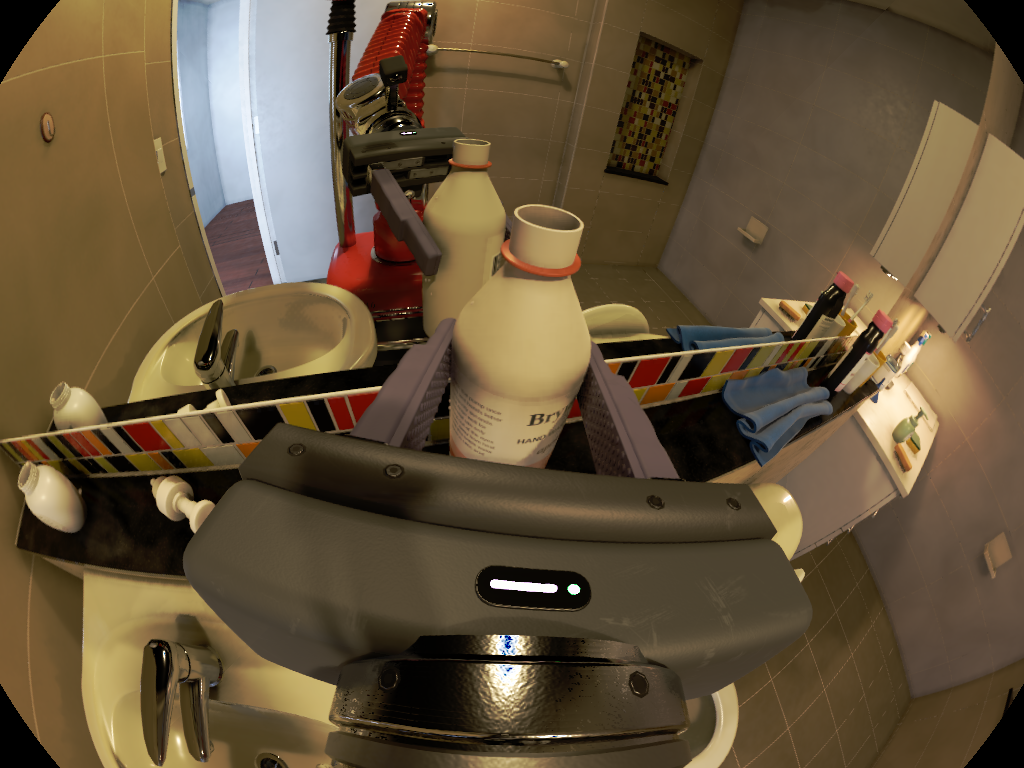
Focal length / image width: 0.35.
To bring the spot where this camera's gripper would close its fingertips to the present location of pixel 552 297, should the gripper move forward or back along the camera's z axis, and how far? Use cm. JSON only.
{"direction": "back", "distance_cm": 7.0}

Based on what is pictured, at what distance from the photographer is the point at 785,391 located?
0.499 m

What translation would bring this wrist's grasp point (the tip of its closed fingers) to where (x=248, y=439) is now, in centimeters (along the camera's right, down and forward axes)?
(-25.1, 7.3, 6.3)

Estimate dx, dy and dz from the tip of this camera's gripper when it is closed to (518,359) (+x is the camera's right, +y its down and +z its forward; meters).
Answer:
(-0.001, 0.011, -0.064)

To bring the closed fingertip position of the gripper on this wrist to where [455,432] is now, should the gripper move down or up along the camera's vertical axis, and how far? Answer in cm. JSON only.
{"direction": "down", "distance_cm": 4.8}

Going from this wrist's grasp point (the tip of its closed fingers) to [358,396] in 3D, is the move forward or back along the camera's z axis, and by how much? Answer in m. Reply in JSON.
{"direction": "forward", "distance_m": 0.068}

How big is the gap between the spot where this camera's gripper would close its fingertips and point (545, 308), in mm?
71

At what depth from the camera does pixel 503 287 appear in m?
0.139

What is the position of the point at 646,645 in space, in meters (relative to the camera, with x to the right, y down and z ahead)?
(0.021, 0.041, 0.043)

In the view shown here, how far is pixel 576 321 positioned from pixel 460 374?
0.057 m

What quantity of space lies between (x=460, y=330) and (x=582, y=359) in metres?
0.055

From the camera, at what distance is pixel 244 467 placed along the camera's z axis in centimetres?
6.1

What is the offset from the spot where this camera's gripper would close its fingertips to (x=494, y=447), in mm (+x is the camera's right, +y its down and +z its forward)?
(-12, 54, -25)

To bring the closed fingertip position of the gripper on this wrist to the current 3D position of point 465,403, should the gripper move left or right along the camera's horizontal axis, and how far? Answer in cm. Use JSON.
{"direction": "left", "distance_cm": 2.5}

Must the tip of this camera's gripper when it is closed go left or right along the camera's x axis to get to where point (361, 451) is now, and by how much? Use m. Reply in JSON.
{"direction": "left", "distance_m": 0.037}

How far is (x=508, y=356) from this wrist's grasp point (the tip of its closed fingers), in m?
0.065

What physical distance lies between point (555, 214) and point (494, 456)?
12.4 centimetres

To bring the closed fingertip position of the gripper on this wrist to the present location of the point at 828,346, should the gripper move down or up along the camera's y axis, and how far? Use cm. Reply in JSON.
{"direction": "up", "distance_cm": 5.5}

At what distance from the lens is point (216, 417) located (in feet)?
0.782

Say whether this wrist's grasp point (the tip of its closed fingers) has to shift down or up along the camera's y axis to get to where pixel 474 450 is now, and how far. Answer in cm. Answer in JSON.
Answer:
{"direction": "down", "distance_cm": 5.7}
